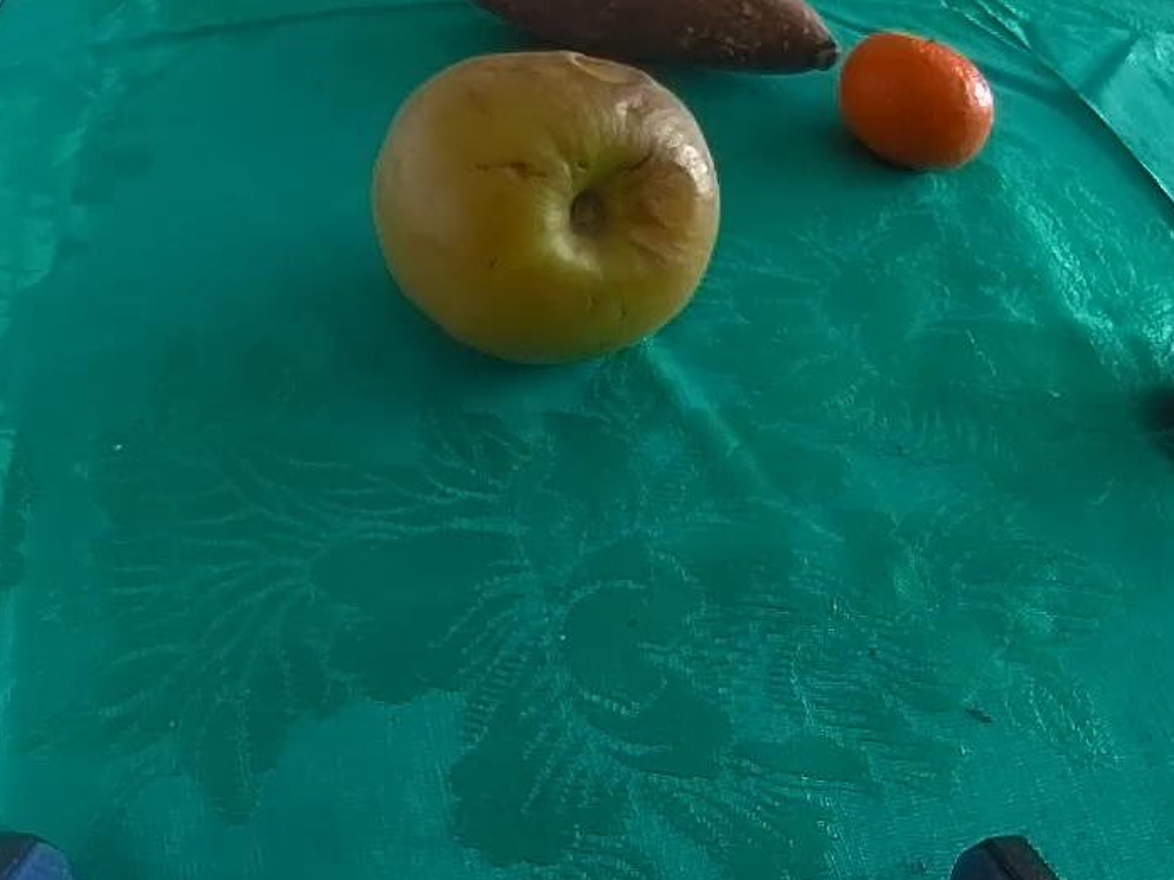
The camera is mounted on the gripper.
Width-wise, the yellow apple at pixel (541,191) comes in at 48 mm.
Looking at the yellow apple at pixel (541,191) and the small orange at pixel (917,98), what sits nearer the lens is the yellow apple.
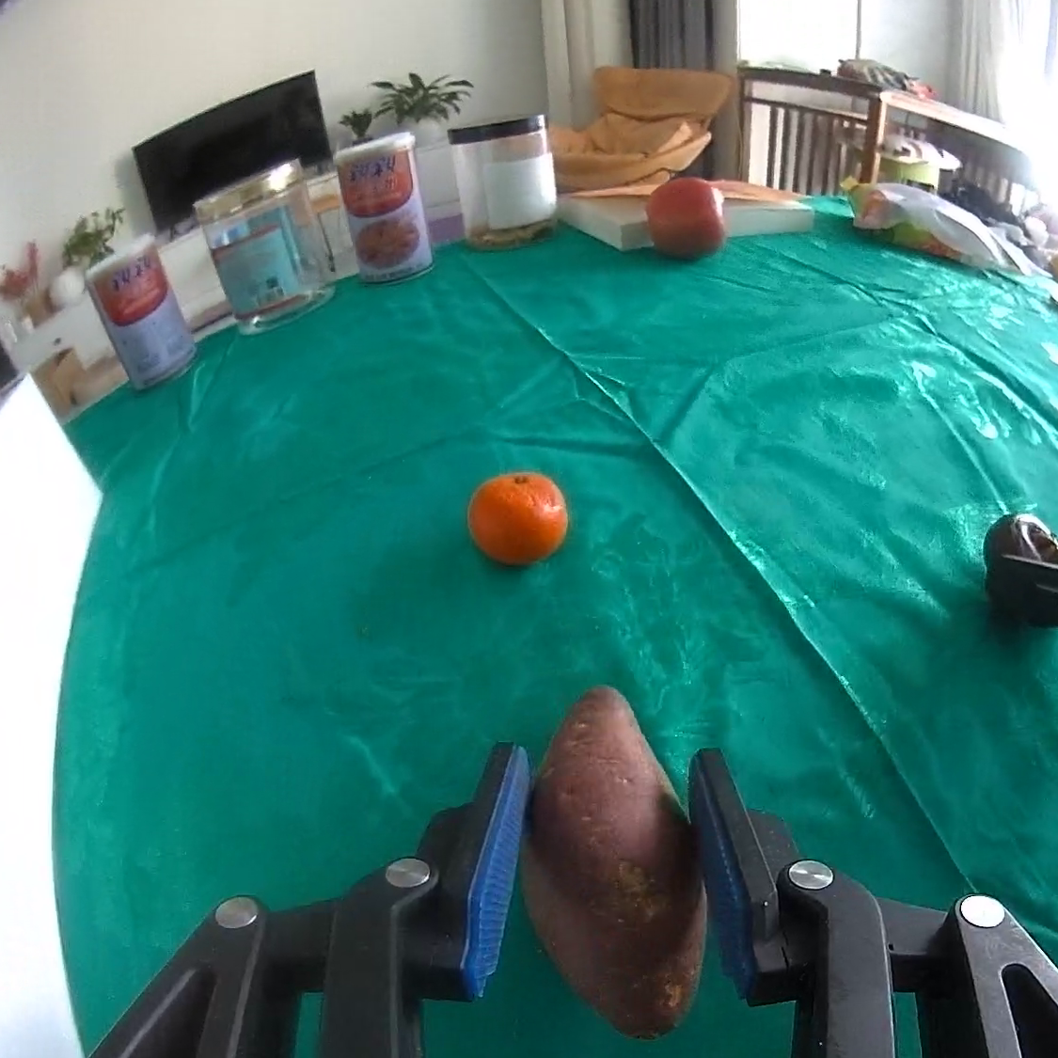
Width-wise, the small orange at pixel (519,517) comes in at 33 mm.
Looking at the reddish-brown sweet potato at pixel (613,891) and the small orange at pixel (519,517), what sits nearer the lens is the reddish-brown sweet potato.
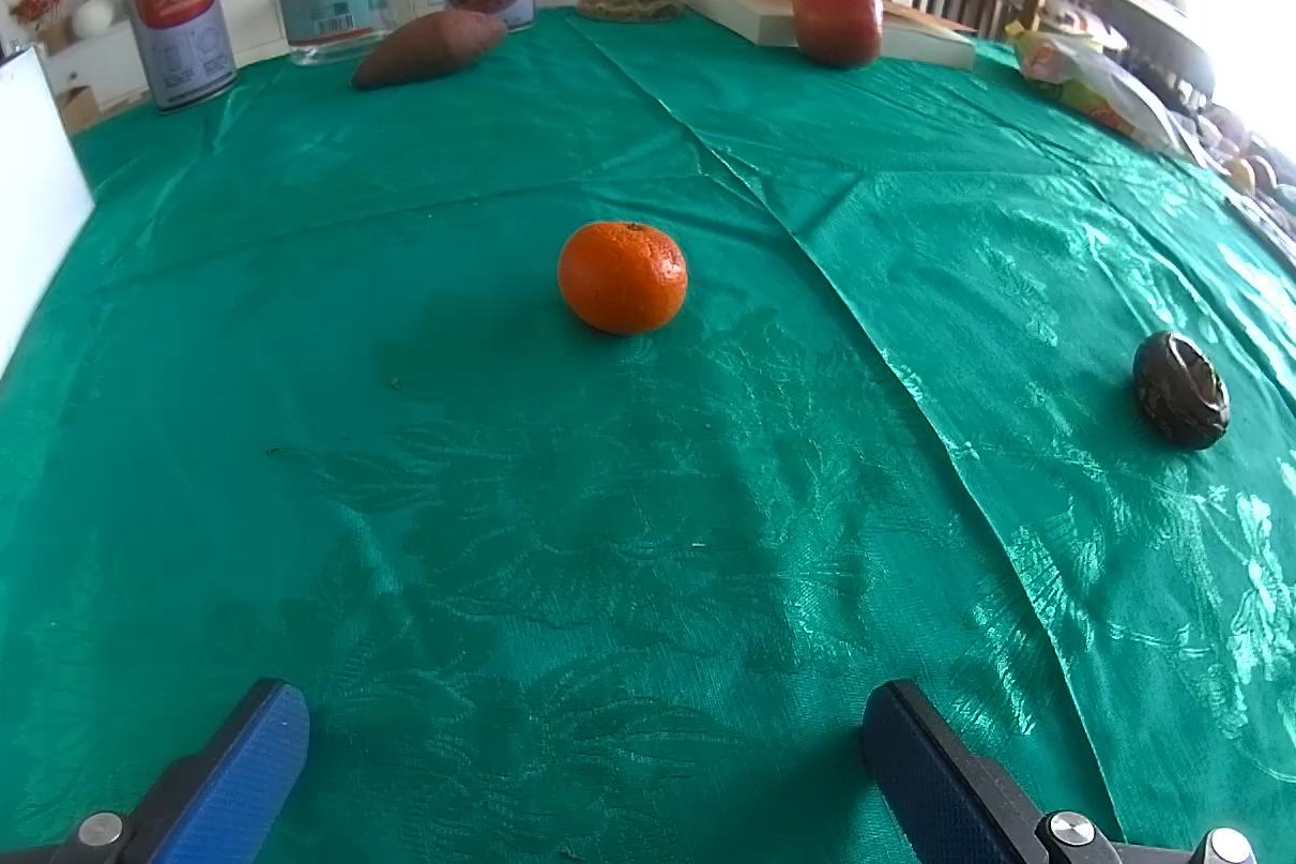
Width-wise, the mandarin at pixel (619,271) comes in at 32 mm.
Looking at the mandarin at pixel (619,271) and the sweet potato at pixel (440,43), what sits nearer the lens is the mandarin.
